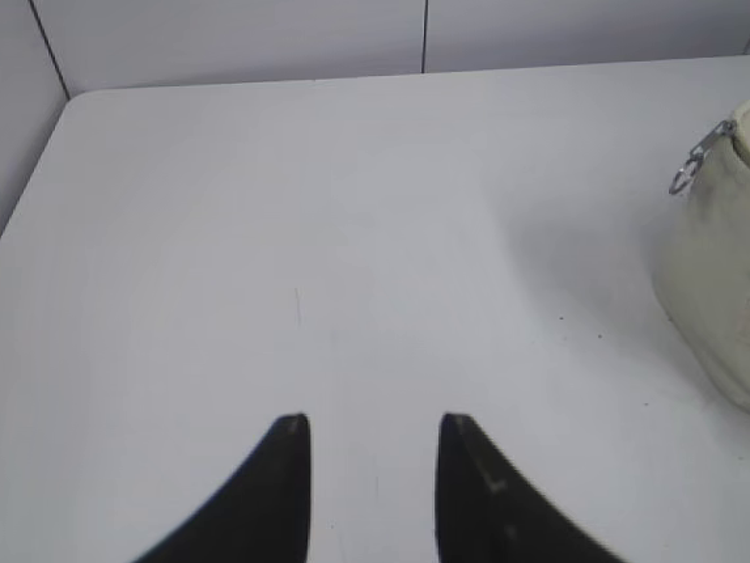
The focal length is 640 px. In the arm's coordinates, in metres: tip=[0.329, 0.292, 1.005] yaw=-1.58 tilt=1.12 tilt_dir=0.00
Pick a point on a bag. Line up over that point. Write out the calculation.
Bag: pixel (724, 284)
Where the gripper would land: below the picture
Error right in the picture: about 0.213 m
Error up in the picture: about 0.214 m
Picture right, in the arm's axes = (cos(yaw), sin(yaw)) = (cos(-1.58), sin(-1.58)) = (-0.009, -1.000)
Picture up, in the arm's axes = (-sin(yaw), cos(yaw)) = (1.000, -0.009)
Move = error right * picture right + error up * picture up = 0.213 * (-0.009, -1.000) + 0.214 * (1.000, -0.009) = (0.212, -0.215) m
Target = tip + move = (0.329, 0.292) + (0.212, -0.215) = (0.541, 0.077) m
Length of the move = sqrt(0.212^2 + (-0.215)^2) = 0.302 m
Lined up before moving (within 0.02 m)? 0.302 >= 0.02, so no
